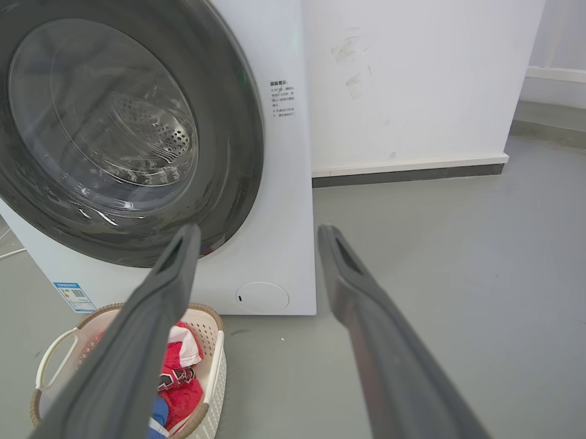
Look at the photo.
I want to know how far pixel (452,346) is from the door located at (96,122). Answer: That's roughly 776 millimeters.
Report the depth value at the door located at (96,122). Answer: Close to 449 millimeters.
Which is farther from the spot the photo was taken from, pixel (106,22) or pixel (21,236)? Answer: Pixel (21,236) is the more distant one.
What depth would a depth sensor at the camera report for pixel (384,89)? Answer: About 958 millimeters from the camera.
